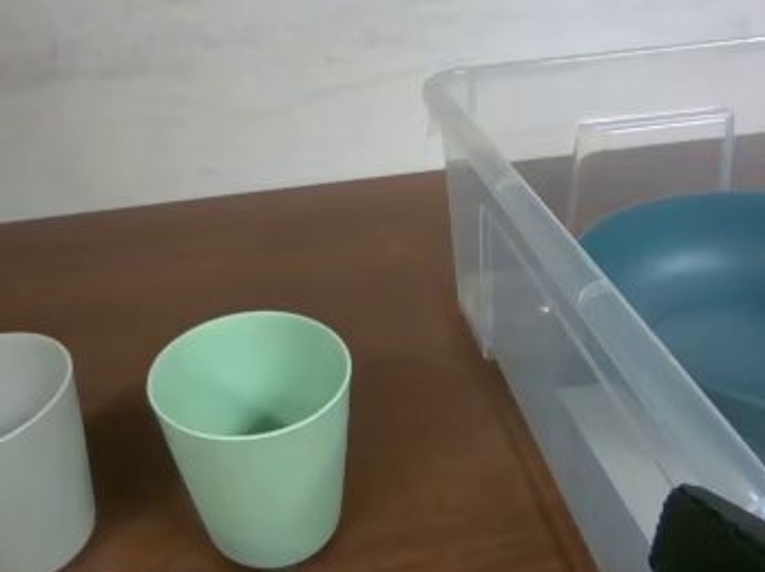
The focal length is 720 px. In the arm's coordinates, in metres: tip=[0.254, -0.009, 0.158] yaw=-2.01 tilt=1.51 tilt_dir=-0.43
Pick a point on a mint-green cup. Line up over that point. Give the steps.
Mint-green cup: at (253, 374)
Spot straight below the gripper: below the image
Offset right in the image ~ -0.040 m
Offset up in the image ~ 0.186 m
Image right, in the arm's axes = (cos(yaw), sin(yaw)) = (cos(-2.01), sin(-2.01)) = (-0.425, -0.905)
Image up, in the arm's axes = (-sin(yaw), cos(yaw)) = (0.905, -0.425)
Move = offset right * image right + offset up * image up = -0.040 * (-0.425, -0.905) + 0.186 * (0.905, -0.425) = (0.185, -0.043) m
New position = tip + move = (0.254, -0.009) + (0.185, -0.043) = (0.439, -0.052) m
Length of the move = sqrt(0.185**2 + (-0.043)**2) = 0.190 m
Already lined up (within 0.02 m)? 0.190 >= 0.02, so no
